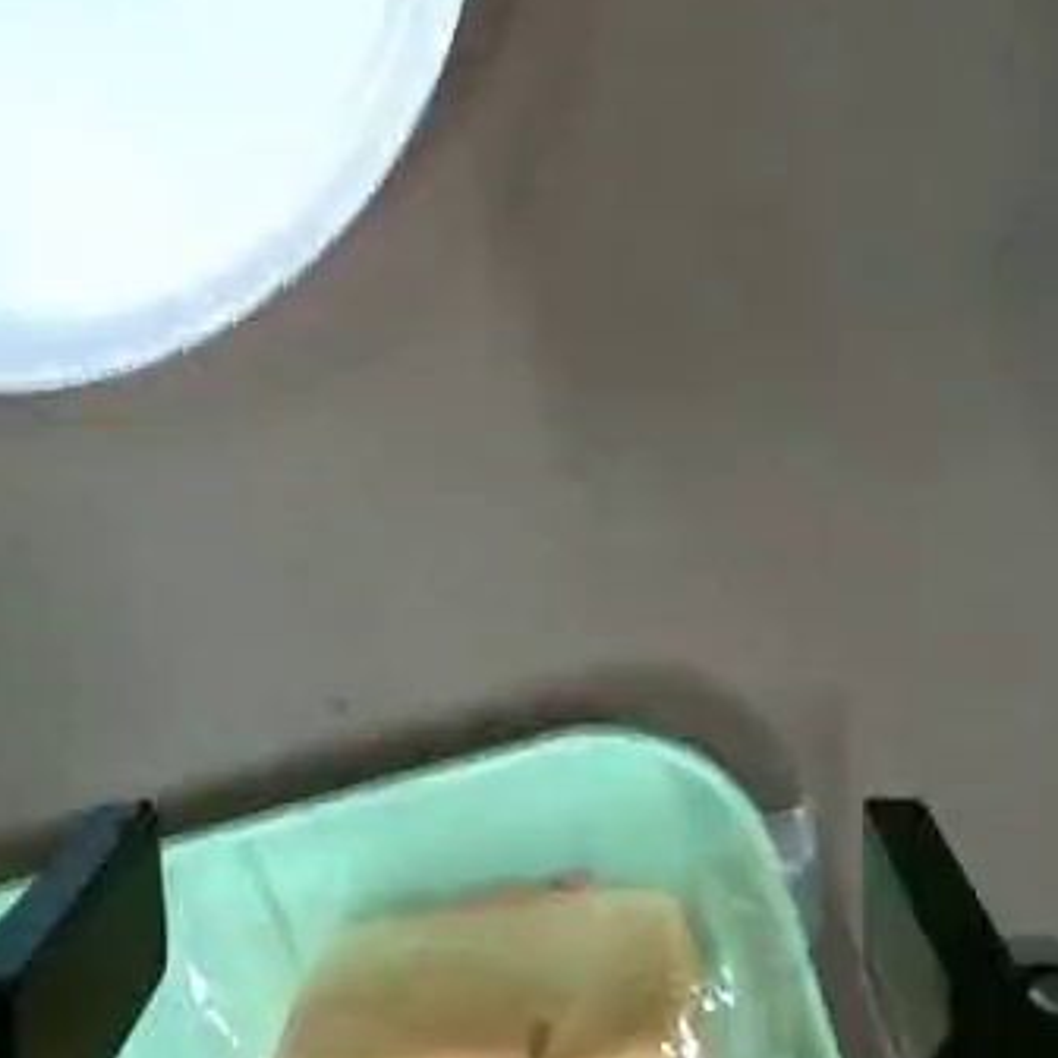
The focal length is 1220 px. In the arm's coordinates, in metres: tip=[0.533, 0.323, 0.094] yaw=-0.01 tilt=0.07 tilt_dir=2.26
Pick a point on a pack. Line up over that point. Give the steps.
Pack: pixel (492, 1009)
Going straight down, the gripper lands at: (567, 637)
Gap right in the picture ≈ -0.012 m
Gap up in the picture ≈ -0.061 m
Picture right, in the arm's axes = (cos(yaw), sin(yaw)) = (cos(-0.01), sin(-0.01)) = (1.000, -0.010)
Picture up, in the arm's axes = (-sin(yaw), cos(yaw)) = (0.010, 1.000)
Move = gap right × picture right + gap up × picture up = -0.012 × (1.000, -0.010) + (-0.061) × (0.010, 1.000) = (-0.013, -0.061) m
Goal = tip + move = (0.533, 0.323) + (-0.013, -0.061) = (0.520, 0.262) m
Length of the move = √((-0.013)² + (-0.061)²) = 0.062 m
Lined up to begin with (within 0.02 m)? 0.062 ≥ 0.02, so no
